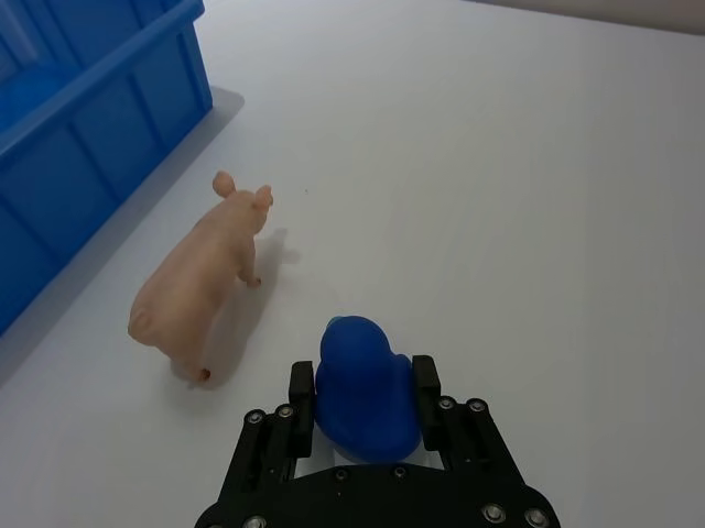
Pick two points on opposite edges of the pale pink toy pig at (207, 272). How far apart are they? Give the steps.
Actual span ≈ 7.9 cm
Opposite edges: (164, 352), (251, 193)
Span in the image = √((251 − 164)² + (352 − 193)²) = 181 px
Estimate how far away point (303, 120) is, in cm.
30.7
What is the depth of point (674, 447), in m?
0.178
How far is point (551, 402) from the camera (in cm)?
18.9
